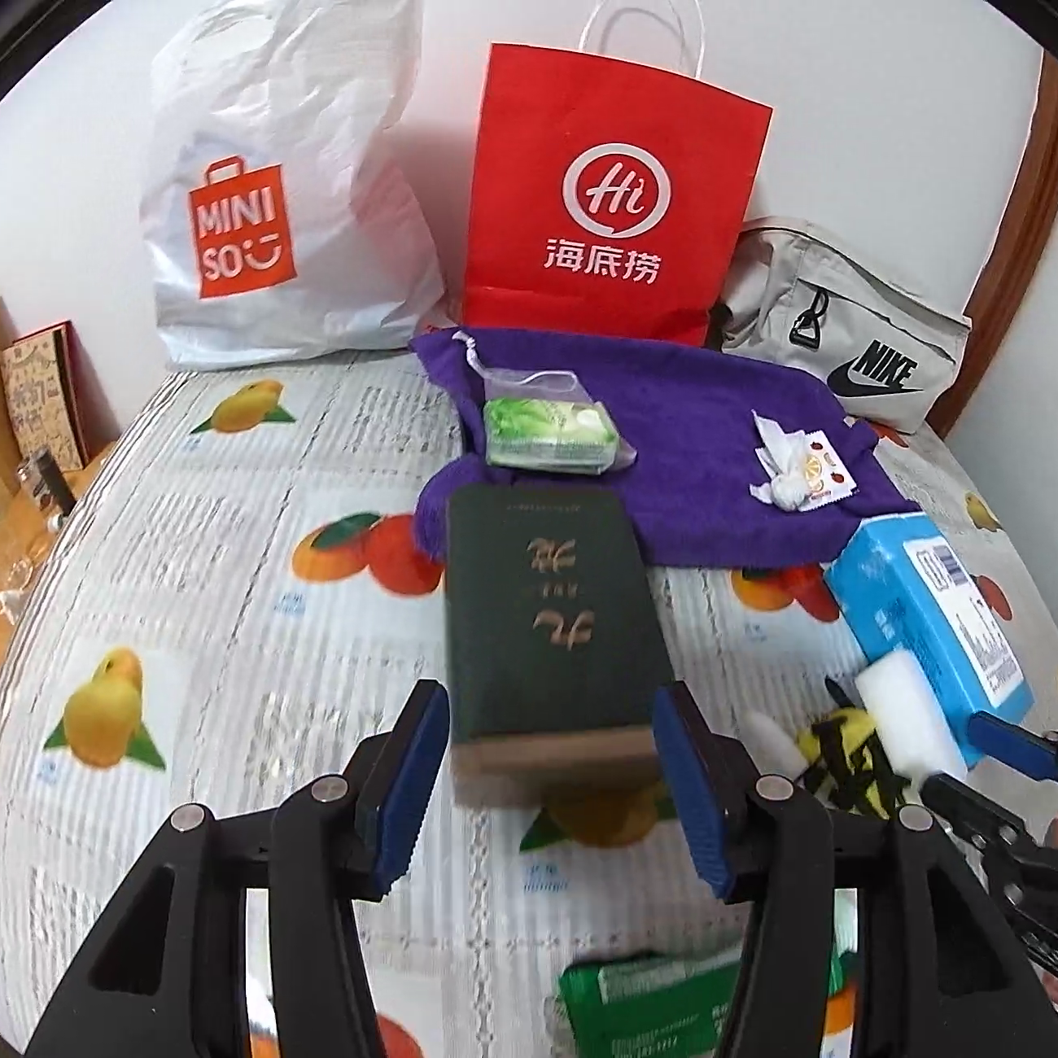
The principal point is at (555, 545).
Report x, y, z in centimetres for the grey pouch, relative to the camera, with axes x forward, y right, z up.
(39.7, 29.4, 23.0)
If the camera's axes are x forward, y right, z up, what are the coordinates of the dark green book relative to the camera, in centimetres?
(17.2, -0.2, -1.9)
With axes x forward, y right, z up, give the vector in centimetres that goes from the camera to the green tissue pack.
(27.9, 0.1, 7.6)
